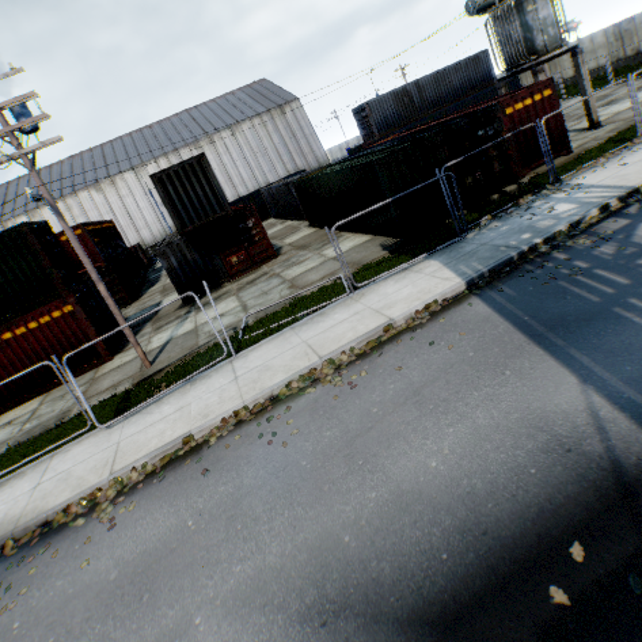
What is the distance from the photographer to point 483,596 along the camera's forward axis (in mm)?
4328

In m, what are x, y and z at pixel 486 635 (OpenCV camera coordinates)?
(1.40, 2.66, 4.05)

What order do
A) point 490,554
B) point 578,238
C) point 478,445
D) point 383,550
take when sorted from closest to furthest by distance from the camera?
1. point 490,554
2. point 383,550
3. point 478,445
4. point 578,238

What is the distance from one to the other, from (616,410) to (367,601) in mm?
3670

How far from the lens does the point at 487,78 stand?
35192 mm

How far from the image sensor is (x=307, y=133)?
5508 centimetres

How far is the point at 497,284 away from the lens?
978cm

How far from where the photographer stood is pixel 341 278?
14.6m

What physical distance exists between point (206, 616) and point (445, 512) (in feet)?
9.86

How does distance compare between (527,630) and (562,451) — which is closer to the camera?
(527,630)

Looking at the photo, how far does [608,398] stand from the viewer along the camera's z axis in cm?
573

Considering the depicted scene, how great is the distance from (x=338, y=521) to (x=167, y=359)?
10074mm

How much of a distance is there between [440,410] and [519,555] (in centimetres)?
250

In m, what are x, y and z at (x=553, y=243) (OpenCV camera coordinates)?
(5.57, -1.91, 10.46)

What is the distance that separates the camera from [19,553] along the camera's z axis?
26.7 feet

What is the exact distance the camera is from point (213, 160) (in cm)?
5284

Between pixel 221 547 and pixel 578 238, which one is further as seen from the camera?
pixel 578 238

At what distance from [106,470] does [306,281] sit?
8904mm

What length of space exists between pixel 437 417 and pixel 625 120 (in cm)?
1869

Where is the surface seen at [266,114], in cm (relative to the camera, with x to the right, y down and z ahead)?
(-715, -2701, 5391)

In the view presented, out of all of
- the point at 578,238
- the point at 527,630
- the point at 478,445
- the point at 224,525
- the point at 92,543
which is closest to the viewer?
the point at 527,630

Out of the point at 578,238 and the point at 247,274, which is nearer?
the point at 578,238

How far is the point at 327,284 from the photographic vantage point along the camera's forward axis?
14.6m
